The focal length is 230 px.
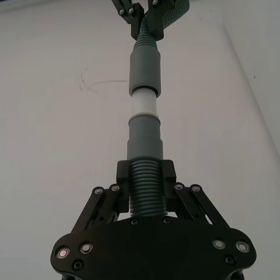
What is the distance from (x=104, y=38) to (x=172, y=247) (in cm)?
55.5

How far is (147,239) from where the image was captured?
0.098 meters

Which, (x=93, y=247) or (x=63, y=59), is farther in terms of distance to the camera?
(x=63, y=59)

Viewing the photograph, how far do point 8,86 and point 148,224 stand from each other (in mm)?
519

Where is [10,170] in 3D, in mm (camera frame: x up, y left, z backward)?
(-54, 230, -403)

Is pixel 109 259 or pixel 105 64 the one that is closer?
pixel 109 259

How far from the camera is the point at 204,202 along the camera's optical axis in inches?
4.92

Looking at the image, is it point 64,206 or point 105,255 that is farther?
point 64,206

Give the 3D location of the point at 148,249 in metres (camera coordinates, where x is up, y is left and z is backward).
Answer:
(-0.045, -0.004, -0.093)

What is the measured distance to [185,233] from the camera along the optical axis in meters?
0.100

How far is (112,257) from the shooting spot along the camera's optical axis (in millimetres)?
90

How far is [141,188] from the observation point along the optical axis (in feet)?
0.479

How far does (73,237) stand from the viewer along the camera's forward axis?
9.8cm

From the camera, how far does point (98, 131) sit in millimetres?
429

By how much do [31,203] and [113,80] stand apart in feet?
0.933

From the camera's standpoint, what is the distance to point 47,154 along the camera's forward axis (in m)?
0.414

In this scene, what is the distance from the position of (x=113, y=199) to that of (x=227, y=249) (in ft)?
0.215

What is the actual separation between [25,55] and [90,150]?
1.066 ft

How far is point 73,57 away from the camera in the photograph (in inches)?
20.96

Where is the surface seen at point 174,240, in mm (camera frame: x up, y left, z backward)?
(-43, -15, -98)

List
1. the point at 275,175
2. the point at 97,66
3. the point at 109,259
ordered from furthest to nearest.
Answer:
the point at 97,66 > the point at 275,175 > the point at 109,259

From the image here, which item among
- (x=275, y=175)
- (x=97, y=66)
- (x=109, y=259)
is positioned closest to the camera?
(x=109, y=259)

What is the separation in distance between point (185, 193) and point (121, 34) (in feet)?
1.704
